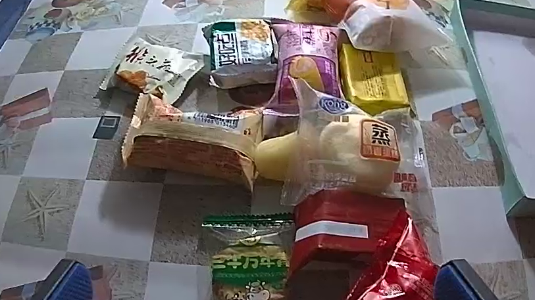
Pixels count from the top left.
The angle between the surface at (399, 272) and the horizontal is 16 degrees.
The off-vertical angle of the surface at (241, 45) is 88 degrees.
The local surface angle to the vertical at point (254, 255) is 88 degrees.
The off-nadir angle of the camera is 33 degrees.
